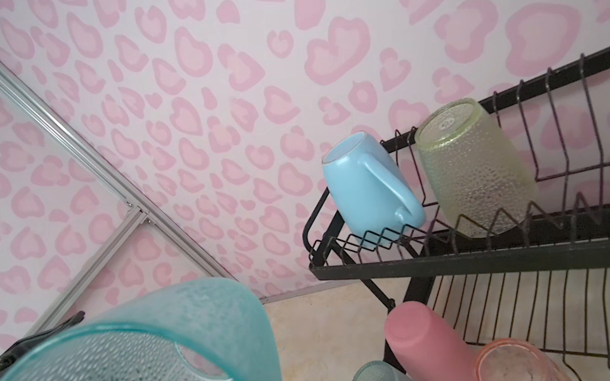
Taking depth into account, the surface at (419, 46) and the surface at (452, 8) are 1.9 inches apart.
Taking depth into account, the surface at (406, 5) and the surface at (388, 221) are 9.8 inches apart.
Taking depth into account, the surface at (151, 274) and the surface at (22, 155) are 14.4 inches apart.
